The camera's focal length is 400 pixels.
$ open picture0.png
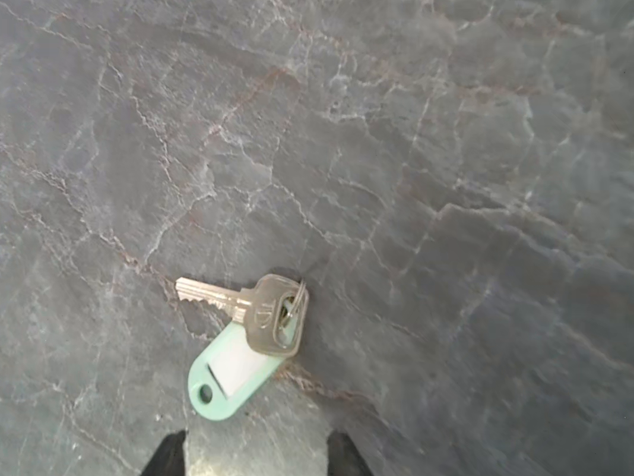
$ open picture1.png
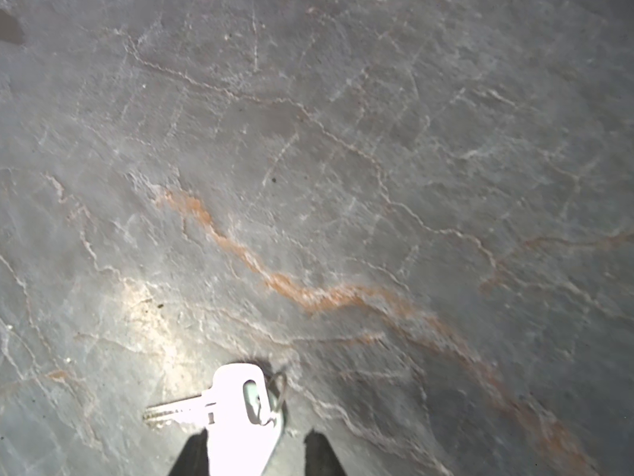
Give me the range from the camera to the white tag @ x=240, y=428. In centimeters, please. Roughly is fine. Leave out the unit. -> 14
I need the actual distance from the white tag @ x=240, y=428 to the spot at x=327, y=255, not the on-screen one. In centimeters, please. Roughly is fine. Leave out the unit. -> 7
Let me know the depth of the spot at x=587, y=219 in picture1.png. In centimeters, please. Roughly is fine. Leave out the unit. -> 14
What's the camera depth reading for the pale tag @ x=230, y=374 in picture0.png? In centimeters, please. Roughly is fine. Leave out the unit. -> 14
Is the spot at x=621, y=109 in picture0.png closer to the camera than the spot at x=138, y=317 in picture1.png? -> Yes
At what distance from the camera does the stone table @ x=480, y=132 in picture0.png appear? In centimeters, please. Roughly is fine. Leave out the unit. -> 13
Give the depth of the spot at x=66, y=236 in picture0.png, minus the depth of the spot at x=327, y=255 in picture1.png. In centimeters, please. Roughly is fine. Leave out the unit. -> 2
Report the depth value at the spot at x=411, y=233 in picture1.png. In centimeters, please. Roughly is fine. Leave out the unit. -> 14
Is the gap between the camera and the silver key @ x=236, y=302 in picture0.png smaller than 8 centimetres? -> No
